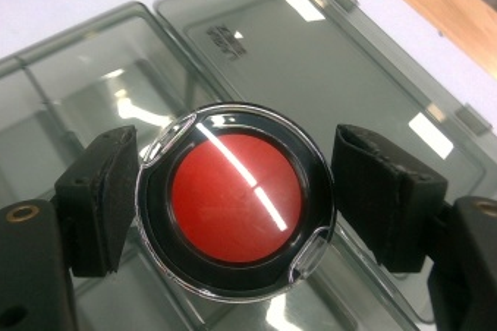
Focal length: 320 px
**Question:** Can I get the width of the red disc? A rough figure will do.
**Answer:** 35 mm

